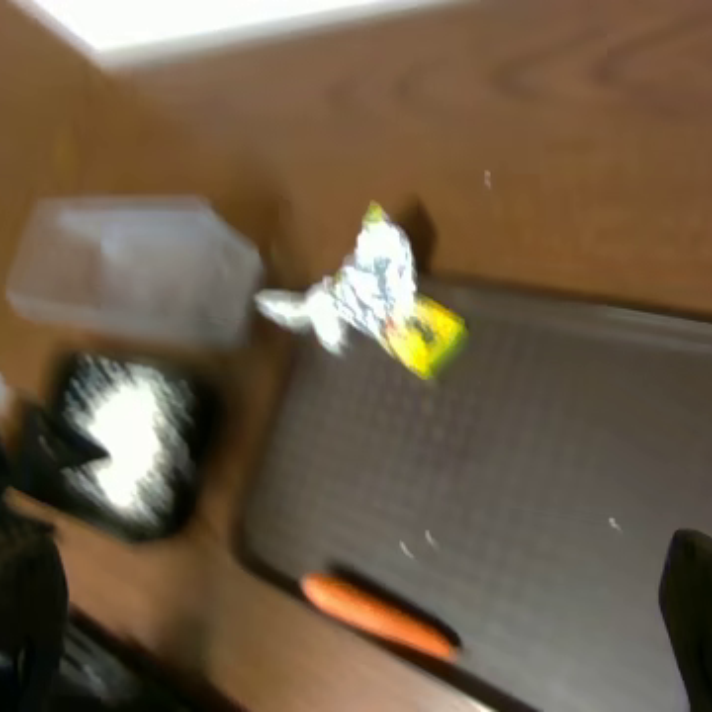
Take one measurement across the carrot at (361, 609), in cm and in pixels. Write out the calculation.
Real size ≈ 14.0 cm
Edge pixels: (304, 581), (456, 657)
Size in the image = sqrt((456 - 304)^2 + (657 - 581)^2) = 170 px
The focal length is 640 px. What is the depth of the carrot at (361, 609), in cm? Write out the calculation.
Distance = focal length * real size / size in the image = 640 * 14.0 / 170 = 52.7 cm
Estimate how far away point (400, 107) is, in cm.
66.6
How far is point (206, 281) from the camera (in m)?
0.729
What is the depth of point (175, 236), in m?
0.734
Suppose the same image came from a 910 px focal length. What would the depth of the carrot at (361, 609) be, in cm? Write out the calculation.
Distance = focal length * real size / size in the image = 910 * 14.0 / 170 = 74.9 cm
